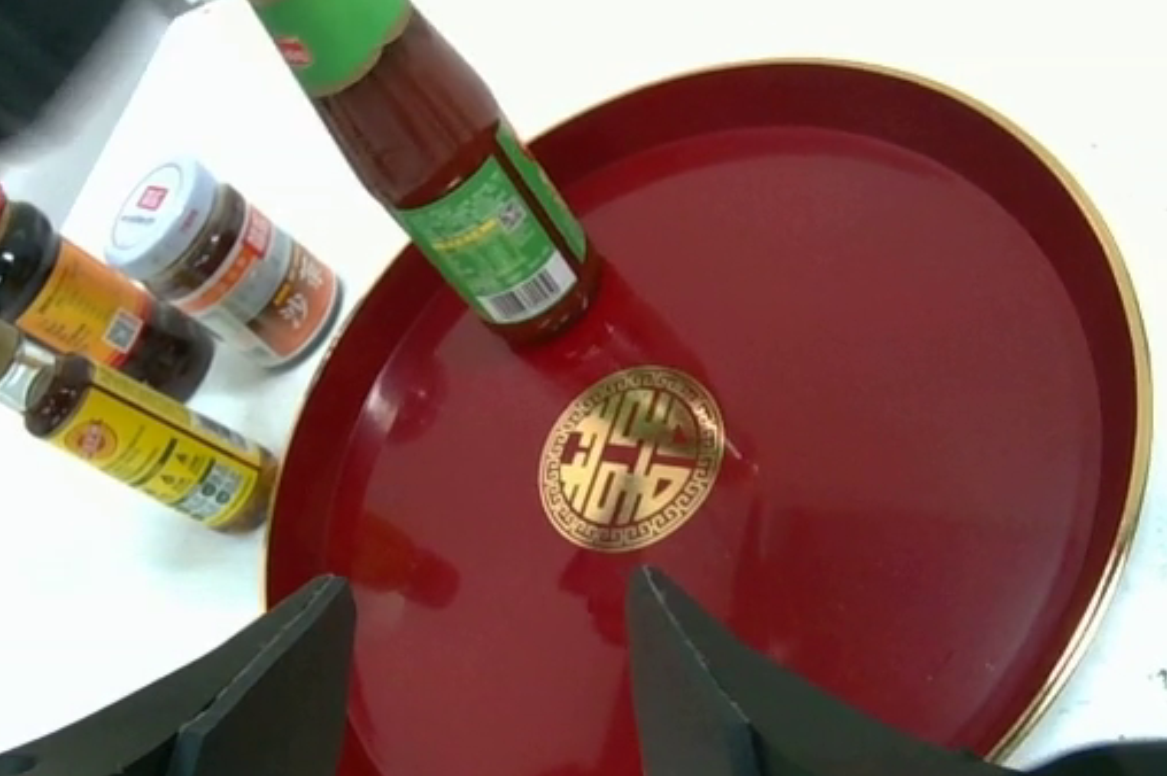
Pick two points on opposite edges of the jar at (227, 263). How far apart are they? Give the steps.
True span ≈ 5.7 cm
Endpoints: (190, 316), (263, 213)
Apparent span = √((263 − 190)² + (316 − 213)²) = 126 px
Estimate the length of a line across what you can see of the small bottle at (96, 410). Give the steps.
True span ≈ 3.6 cm
Endpoints: (74, 454), (116, 373)
Apparent span = √((116 − 74)² + (454 − 373)²) = 91 px
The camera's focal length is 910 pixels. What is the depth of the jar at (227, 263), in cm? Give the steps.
Distance from the camera = focal length × true span / apparent span = 910 × 5.7 / 126 = 41.2 cm
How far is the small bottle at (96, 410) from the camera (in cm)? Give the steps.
Distance from the camera = focal length × true span / apparent span = 910 × 3.6 / 91 = 36.0 cm
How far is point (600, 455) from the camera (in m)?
0.32
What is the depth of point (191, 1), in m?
0.76
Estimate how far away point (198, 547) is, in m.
0.43
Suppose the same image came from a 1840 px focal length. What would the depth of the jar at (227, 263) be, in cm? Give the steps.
Distance from the camera = focal length × true span / apparent span = 1840 × 5.7 / 126 = 83.2 cm
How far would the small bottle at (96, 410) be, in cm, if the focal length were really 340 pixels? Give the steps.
Distance from the camera = focal length × true span / apparent span = 340 × 3.6 / 91 = 13.5 cm
